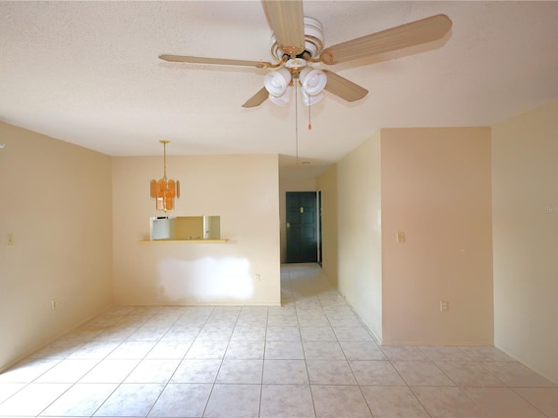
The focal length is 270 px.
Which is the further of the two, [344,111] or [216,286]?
[216,286]

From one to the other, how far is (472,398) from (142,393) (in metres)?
2.55

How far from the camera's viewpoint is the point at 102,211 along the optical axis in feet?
12.5

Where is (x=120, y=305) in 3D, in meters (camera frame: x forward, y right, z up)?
(4.00, -2.46, -1.50)

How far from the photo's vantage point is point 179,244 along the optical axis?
4077 mm

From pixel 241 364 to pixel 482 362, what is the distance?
7.47 ft

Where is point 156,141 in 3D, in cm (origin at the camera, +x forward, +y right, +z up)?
(322, -152, 83)

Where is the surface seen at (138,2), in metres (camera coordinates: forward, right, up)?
(1.05, -0.57, 0.84)

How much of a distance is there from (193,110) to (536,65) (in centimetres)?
231

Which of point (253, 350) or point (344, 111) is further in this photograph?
point (253, 350)

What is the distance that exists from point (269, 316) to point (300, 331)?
589 millimetres

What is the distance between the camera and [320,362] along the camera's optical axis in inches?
101

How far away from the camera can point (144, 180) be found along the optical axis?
4051 millimetres

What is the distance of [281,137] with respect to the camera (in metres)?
3.16

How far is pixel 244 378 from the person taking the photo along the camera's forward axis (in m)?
2.28

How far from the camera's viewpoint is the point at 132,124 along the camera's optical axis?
99.4 inches

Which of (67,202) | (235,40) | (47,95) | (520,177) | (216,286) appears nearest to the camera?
(235,40)

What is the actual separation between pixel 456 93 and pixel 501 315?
2288 millimetres

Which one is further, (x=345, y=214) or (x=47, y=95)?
(x=345, y=214)

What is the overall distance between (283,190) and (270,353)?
16.0 feet

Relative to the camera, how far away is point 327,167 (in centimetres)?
547

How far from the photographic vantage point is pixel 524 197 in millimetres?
2545

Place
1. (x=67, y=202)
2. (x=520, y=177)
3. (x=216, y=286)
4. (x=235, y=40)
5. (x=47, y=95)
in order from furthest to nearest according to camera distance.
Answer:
(x=216, y=286) > (x=67, y=202) > (x=520, y=177) > (x=47, y=95) > (x=235, y=40)
